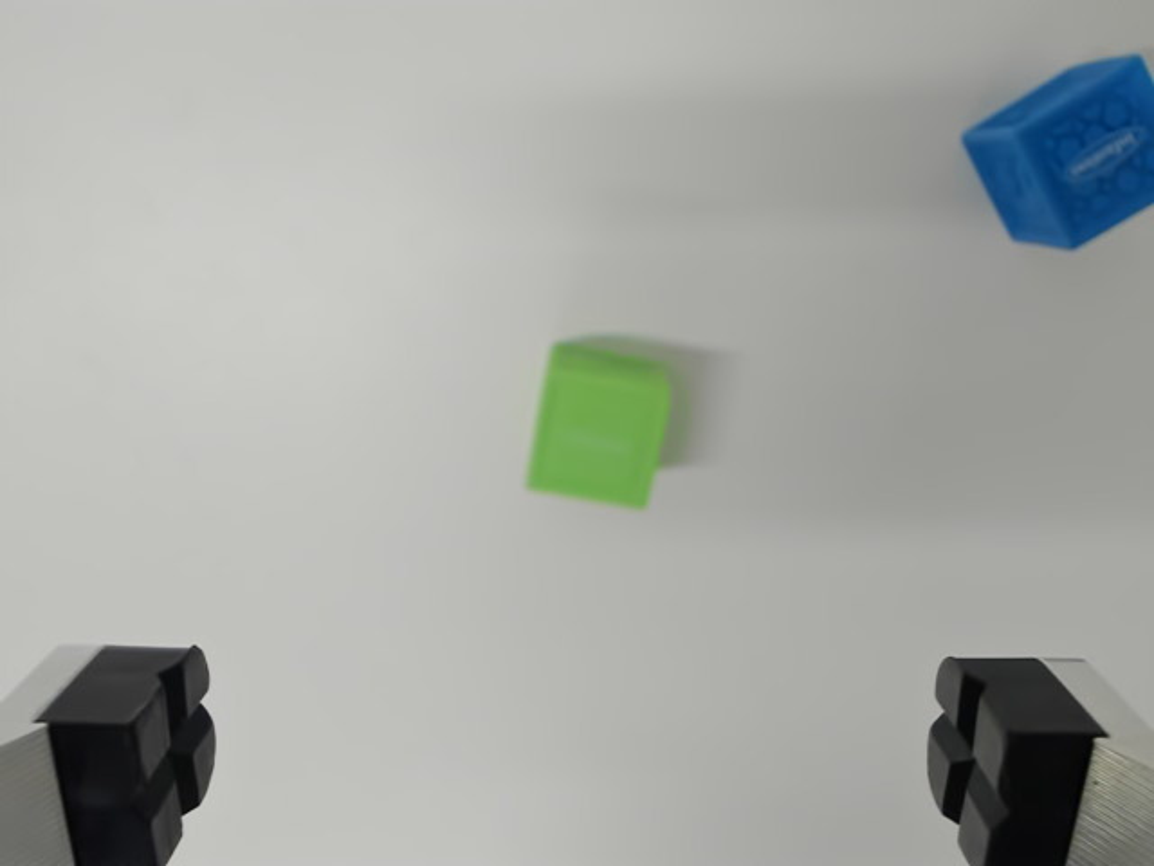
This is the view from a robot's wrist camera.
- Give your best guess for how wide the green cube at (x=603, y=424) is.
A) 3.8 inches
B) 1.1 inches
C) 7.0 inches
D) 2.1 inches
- D
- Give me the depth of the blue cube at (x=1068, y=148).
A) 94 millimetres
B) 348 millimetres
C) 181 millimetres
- B
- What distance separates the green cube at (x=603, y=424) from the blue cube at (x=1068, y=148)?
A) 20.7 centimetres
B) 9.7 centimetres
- A
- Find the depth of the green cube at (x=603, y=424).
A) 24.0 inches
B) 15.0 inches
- B
